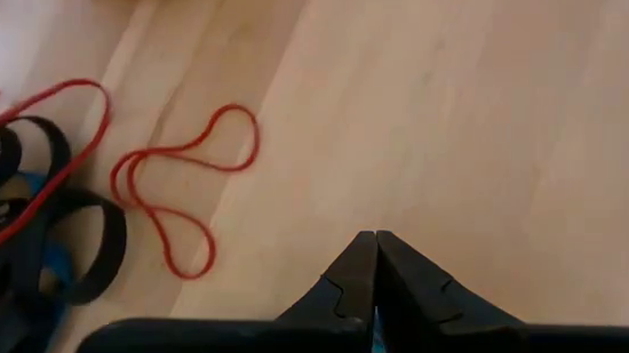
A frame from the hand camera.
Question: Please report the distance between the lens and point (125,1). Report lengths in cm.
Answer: Approx. 21.3 cm

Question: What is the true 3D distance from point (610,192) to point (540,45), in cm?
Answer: Approx. 7.6 cm

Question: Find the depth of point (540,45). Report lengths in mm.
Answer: Approx. 174 mm

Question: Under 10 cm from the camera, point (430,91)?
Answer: Nope

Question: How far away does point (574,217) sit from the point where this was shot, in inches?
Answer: Approx. 6.3 in

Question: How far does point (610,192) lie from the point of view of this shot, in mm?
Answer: Approx. 159 mm

